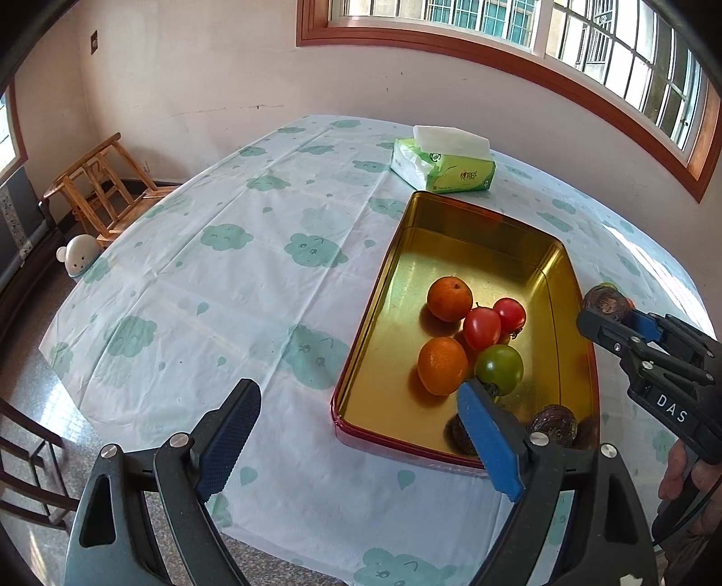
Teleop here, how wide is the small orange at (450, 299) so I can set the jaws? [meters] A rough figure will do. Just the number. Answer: 0.04
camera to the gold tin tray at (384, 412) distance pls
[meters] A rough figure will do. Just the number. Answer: 0.18
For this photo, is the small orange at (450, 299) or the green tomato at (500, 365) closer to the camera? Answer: green tomato
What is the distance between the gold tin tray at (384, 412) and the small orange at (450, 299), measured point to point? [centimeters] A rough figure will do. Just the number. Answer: 10
